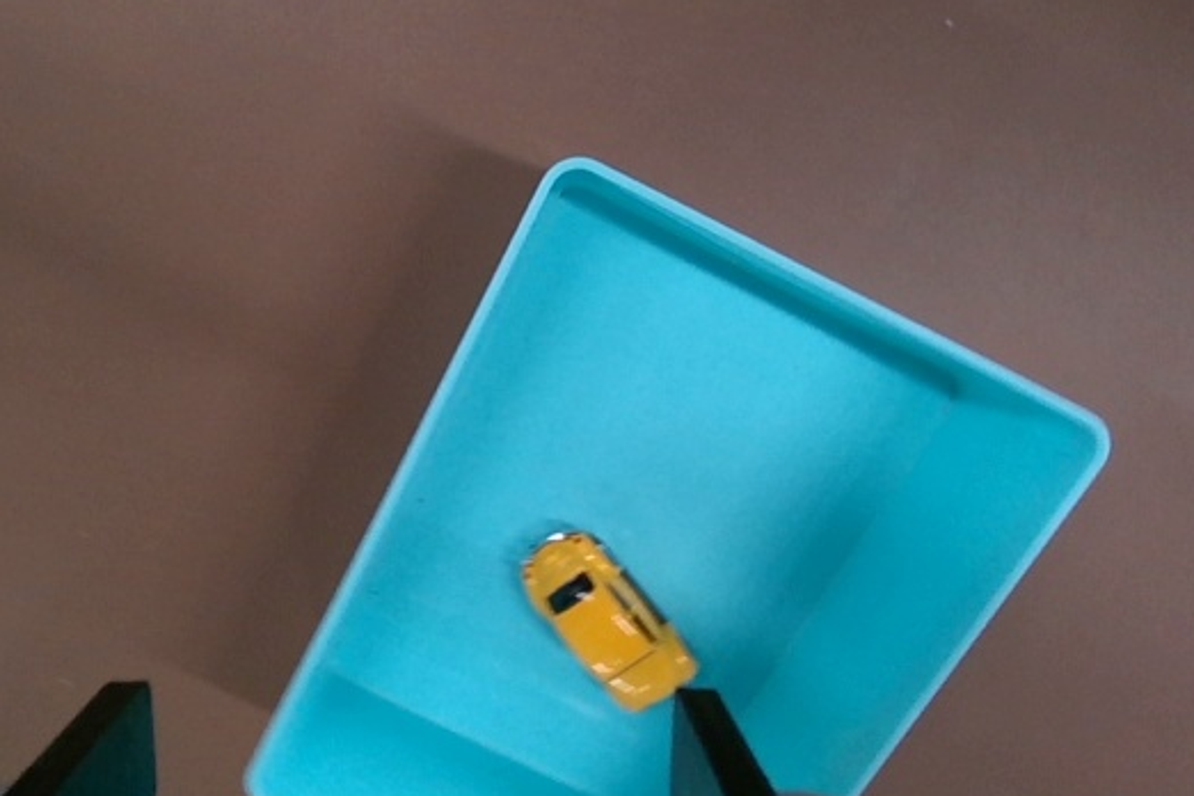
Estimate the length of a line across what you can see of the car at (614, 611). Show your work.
Actual size ≈ 4.6 cm
Edge pixels: (572, 648), (640, 591)
Size in pixels = sqrt((640 - 572)^2 + (648 - 591)^2) = 89 px
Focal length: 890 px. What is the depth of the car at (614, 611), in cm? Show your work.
Depth = focal length * actual size / size in pixels = 890 * 4.6 / 89 = 46.0 cm
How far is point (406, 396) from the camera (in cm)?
45.0
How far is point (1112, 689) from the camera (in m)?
0.46
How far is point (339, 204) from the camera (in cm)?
42.9
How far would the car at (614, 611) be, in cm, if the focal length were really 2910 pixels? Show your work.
Depth = focal length * actual size / size in pixels = 2910 * 4.6 / 89 = 150.4 cm
